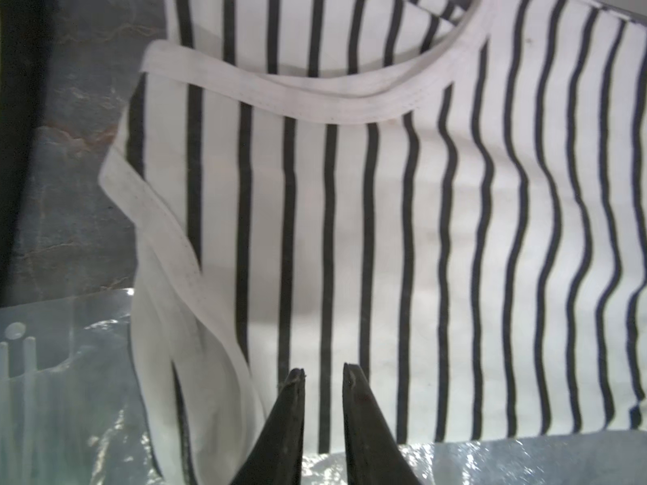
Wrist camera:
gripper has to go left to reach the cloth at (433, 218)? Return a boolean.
false
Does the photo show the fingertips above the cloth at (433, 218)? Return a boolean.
False.
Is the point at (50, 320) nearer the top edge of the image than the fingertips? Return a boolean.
True.
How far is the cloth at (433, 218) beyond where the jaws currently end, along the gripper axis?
Roughly 5.9 centimetres ahead of the tips.
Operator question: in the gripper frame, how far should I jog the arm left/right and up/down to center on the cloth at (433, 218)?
Go 5.3 centimetres right and 3.6 centimetres up.
